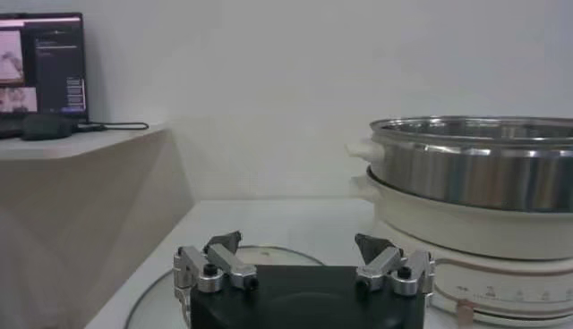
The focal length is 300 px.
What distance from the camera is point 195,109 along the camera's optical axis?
74.3 centimetres

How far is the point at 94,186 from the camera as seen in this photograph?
31.39 inches

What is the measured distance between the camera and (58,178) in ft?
2.614

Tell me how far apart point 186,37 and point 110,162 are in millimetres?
386

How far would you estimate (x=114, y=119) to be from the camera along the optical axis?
75.8cm

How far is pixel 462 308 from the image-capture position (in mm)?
339

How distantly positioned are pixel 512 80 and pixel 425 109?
0.200 metres

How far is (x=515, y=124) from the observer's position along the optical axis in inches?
18.88

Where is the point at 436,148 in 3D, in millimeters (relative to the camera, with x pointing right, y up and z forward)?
(167, 19, 329)

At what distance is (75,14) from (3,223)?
2.042ft

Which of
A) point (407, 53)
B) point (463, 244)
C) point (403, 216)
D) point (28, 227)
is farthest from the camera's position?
point (28, 227)

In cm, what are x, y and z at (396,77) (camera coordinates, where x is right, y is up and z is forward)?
(25.8, 21.1, 69.7)

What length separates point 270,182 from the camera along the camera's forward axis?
0.772 m

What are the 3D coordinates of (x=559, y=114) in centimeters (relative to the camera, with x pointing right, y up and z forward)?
(63.8, 12.0, 68.5)

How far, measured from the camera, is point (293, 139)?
2.443 feet

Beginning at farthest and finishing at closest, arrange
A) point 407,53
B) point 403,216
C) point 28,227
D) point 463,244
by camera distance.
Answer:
point 28,227 > point 407,53 > point 403,216 > point 463,244

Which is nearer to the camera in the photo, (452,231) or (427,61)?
(452,231)

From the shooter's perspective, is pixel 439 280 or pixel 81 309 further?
pixel 81 309

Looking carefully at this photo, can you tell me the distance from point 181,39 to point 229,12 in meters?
0.134

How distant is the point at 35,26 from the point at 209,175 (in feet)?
1.740

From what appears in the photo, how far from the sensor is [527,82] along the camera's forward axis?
0.673m

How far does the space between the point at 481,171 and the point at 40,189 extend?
1019mm

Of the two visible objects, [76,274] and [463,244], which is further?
[76,274]
